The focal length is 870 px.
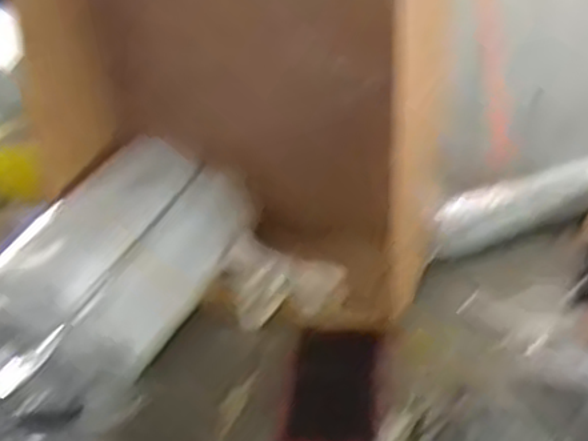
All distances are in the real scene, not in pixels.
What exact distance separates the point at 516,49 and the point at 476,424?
114.7cm

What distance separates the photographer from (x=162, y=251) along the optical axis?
82.5 cm

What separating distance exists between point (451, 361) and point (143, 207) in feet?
1.07

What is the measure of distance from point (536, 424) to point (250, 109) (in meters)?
0.61

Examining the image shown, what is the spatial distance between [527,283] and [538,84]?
847 millimetres

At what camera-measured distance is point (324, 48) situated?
1058 mm

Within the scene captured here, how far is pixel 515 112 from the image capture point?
5.368ft

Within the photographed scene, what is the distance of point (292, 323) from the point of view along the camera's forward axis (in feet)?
2.58

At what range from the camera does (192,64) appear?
3.344 ft

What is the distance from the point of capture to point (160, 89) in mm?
1018

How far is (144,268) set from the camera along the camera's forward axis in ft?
2.62

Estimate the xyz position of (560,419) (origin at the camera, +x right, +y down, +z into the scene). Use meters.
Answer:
(0.179, 0.133, 0.573)

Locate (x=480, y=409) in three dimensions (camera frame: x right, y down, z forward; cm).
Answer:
(13.1, 13.3, 60.0)

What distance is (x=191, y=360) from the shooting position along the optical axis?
728 millimetres

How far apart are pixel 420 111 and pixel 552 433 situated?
0.29 metres

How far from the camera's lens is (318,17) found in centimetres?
103.9

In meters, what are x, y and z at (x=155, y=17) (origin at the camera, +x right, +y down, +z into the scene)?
(-0.149, -0.218, 0.965)
